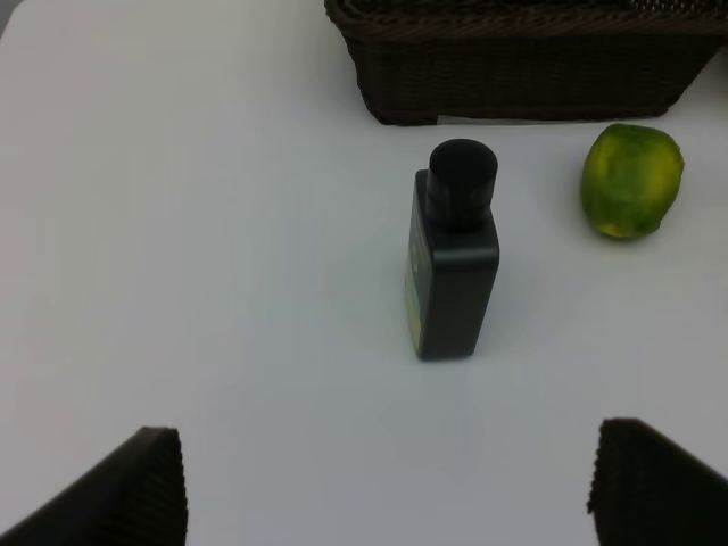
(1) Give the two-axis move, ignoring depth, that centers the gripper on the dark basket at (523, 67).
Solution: 105 mm to the right; 21 mm up
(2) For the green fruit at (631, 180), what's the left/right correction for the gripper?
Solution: 162 mm to the right
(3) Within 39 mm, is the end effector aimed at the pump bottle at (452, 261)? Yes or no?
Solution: No
